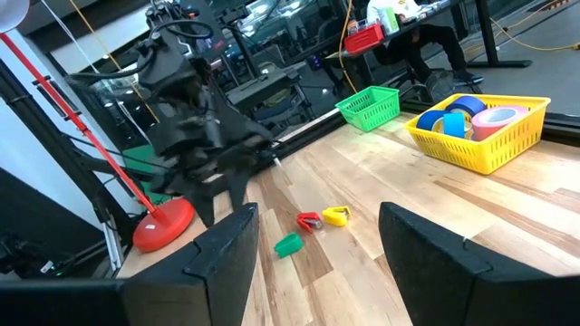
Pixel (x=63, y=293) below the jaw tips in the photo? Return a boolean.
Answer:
true
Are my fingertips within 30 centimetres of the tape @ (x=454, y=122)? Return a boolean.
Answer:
false
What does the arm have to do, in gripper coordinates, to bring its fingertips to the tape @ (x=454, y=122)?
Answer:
20.6 centimetres right, 3.3 centimetres down, 29.9 centimetres forward
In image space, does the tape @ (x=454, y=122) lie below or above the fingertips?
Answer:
above
